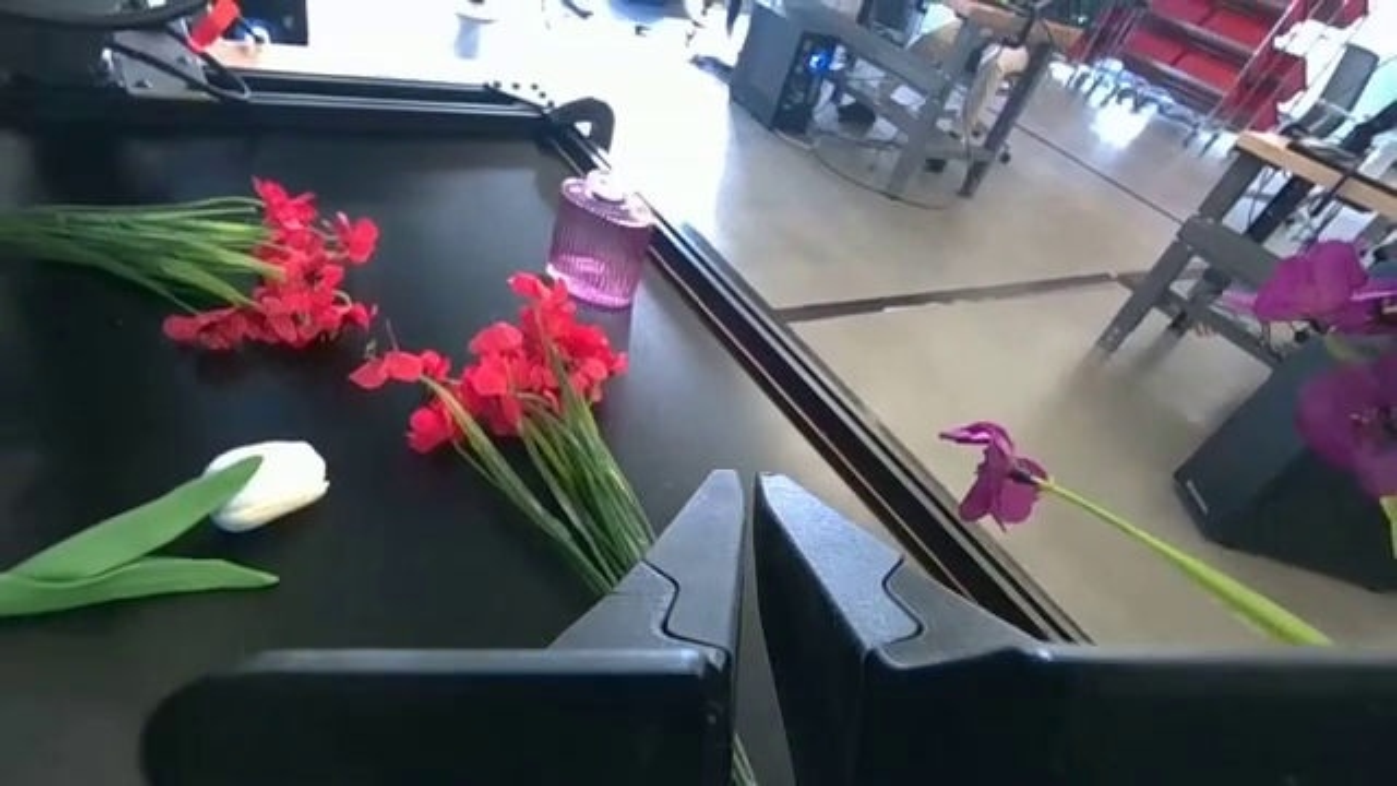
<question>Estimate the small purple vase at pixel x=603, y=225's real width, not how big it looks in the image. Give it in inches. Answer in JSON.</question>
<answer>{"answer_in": 2.6}</answer>
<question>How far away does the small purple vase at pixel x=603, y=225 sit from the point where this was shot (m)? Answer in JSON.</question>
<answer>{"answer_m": 0.463}</answer>
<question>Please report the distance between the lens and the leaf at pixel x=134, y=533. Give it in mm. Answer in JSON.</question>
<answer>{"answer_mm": 257}</answer>
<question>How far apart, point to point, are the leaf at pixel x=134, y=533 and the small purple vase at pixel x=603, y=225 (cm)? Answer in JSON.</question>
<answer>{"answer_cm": 29.8}</answer>
